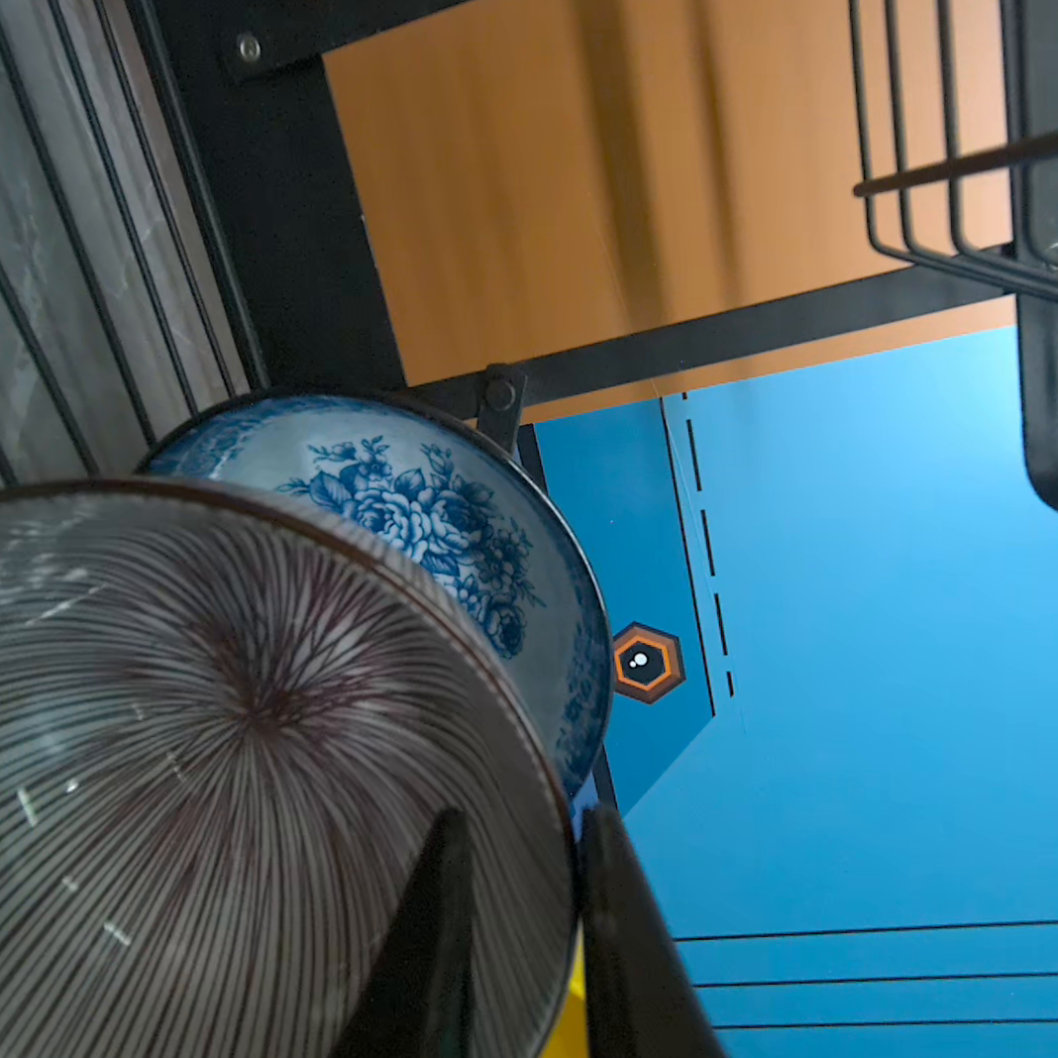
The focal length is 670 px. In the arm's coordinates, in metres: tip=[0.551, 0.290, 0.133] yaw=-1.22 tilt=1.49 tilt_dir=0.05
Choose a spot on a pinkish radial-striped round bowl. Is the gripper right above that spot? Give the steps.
Pinkish radial-striped round bowl: pixel (105, 760)
Going straight down, the gripper lands at: (18, 894)
Offset right in the image ≈ -0.002 m
Offset up in the image ≈ 0.019 m
Image right, in the arm's axes = (cos(yaw), sin(yaw)) = (cos(-1.22), sin(-1.22)) = (0.344, -0.939)
Image up, in the arm's axes = (-sin(yaw), cos(yaw)) = (0.939, 0.344)
Move = offset right · image right + offset up · image up = -0.002 · (0.344, -0.939) + 0.019 · (0.939, 0.344) = (0.017, 0.008) m
Target = tip + move = (0.551, 0.290) + (0.017, 0.008) = (0.568, 0.298) m
Distance to move = √(0.017² + 0.008²) = 0.019 m
Lined up (within 0.02 m)? 0.019 < 0.02, so yes
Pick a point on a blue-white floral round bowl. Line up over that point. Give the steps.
Blue-white floral round bowl: pixel (404, 503)
Going straight down, the gripper lands at: (18, 894)
Offset right in the image ≈ 0.026 m
Offset up in the image ≈ 0.093 m
Image right, in the arm's axes = (cos(yaw), sin(yaw)) = (cos(-1.22), sin(-1.22)) = (0.344, -0.939)
Image up, in the arm's axes = (-sin(yaw), cos(yaw)) = (0.939, 0.344)
Move = offset right · image right + offset up · image up = 0.026 · (0.344, -0.939) + 0.093 · (0.939, 0.344) = (0.096, 0.008) m
Target = tip + move = (0.551, 0.290) + (0.096, 0.008) = (0.647, 0.298) m
Distance to move = √(0.096² + 0.008²) = 0.096 m
Lined up before moving (within 0.02 m)? 0.096 ≥ 0.02, so no
